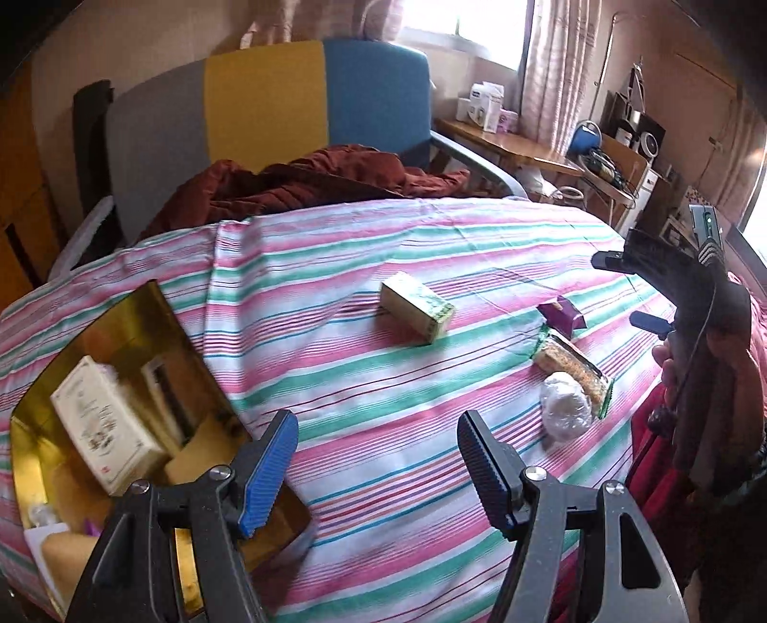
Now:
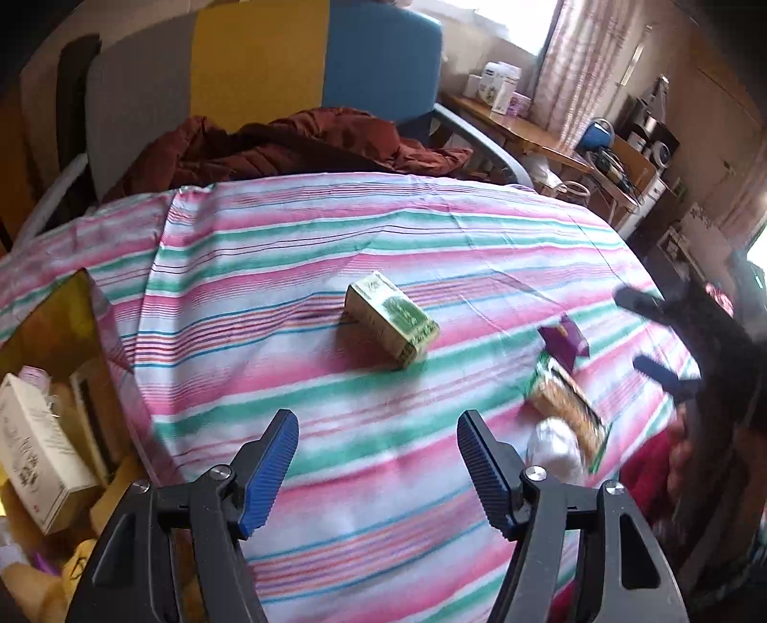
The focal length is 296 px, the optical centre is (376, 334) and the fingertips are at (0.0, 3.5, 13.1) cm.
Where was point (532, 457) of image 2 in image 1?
[543, 402]
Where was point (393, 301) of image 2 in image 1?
[418, 291]
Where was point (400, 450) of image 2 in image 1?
[436, 402]
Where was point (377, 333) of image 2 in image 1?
[408, 317]
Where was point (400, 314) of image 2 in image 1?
[424, 300]
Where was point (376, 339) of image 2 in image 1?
[407, 322]
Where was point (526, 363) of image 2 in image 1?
[530, 335]
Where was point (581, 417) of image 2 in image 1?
[583, 371]
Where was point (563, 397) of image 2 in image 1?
[565, 356]
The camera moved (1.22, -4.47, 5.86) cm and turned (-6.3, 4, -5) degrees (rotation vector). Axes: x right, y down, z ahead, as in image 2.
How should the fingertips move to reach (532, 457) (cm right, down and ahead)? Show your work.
Match in image 1: (543, 402)
Lens distortion: too large to triangulate
Estimated depth: about 18.7 cm
Right of the camera: about 11.8 cm
Down from the camera: about 9.3 cm
From the fingertips = (right, down, depth) - fingertips = (11.8, 9.3, 18.7) - (0.0, 3.5, 13.1) = (11.8, 5.8, 5.6) cm
Between the fingers? no
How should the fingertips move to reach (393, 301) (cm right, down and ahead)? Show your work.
Match in image 1: (418, 291)
Lens distortion: small
With the camera's turn undone = (418, 291) rotated by (6.3, -4, 5) degrees = (403, 261)
Disparity in y = 261 - 301 = -40 px
Pixels from centre = 261 - 334 = -73 px
Depth = (focal length * move down - pixels from centre * move ahead) / disparity = (296 * (-4.47) - (-73) * 5.86) / (-40) = (-1323.12 - (-427.78)) / (-40) = -895.34 / (-40) = 22.4 cm
Right of the camera = (x - centre x) * depth / focal length = (393 - 376) * 22.4 / 296 = 1.3 cm
Down from the camera = (y - centre y) * depth / focal length = (301 - 334) * 22.4 / 296 = -2.5 cm
From the fingertips = (right, down, depth) - fingertips = (1.3, -2.5, 22.4) - (0.0, 3.5, 13.1) = (1.3, -6.0, 9.3) cm
Between the fingers? no
